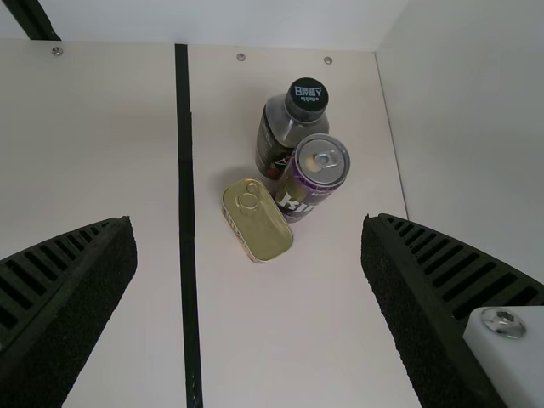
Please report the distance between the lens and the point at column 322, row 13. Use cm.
47 cm
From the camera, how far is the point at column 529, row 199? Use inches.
12 in
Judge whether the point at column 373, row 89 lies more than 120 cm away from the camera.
Nope
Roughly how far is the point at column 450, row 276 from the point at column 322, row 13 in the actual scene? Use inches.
19 in
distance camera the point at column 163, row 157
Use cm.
45 cm
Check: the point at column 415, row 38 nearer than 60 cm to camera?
Yep
